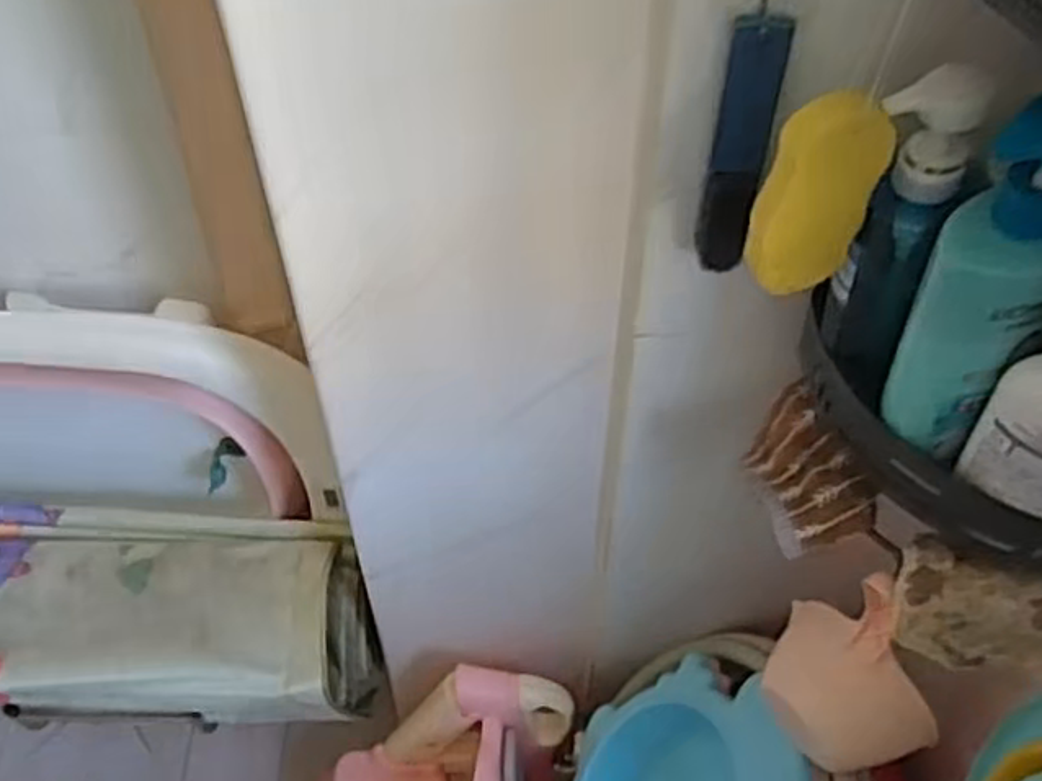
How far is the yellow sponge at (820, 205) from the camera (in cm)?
55.7
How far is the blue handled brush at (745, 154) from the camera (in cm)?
60.9
